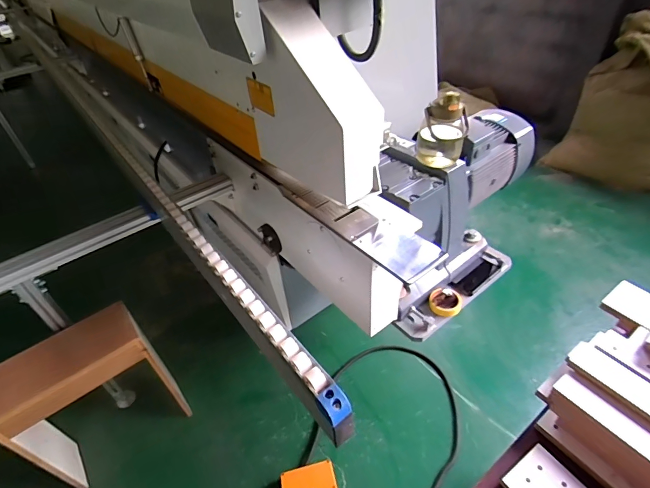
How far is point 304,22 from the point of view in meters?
0.770

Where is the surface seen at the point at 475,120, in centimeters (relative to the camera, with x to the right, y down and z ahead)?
(45.8, -37.4, 116.3)

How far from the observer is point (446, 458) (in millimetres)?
1402

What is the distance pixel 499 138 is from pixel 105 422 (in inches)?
72.21

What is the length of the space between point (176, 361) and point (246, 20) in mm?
1399

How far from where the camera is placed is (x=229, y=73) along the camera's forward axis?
1003 mm

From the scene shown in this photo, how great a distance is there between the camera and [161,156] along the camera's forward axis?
1939 millimetres

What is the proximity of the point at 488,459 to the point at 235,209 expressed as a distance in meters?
1.312

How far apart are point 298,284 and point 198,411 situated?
69.9 centimetres

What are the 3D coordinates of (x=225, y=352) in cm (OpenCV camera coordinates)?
(-44.7, 48.9, 171.2)

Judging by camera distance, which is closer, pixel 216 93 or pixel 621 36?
pixel 216 93

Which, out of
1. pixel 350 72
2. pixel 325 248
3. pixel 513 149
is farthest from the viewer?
pixel 513 149

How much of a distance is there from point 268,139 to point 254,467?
1.138 m

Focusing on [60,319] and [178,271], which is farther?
[178,271]

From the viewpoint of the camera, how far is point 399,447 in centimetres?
141.7

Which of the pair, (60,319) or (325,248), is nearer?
(325,248)

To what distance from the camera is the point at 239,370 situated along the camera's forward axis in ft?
5.539

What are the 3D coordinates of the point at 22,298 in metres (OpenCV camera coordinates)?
(-0.888, 0.158, 1.099)

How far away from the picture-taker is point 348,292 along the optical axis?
1.033 meters

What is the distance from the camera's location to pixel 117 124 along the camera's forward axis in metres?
2.465

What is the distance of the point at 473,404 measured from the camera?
1551mm

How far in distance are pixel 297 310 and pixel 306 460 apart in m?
0.550

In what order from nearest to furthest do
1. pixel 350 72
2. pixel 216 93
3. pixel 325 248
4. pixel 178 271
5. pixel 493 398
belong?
pixel 350 72, pixel 325 248, pixel 216 93, pixel 493 398, pixel 178 271
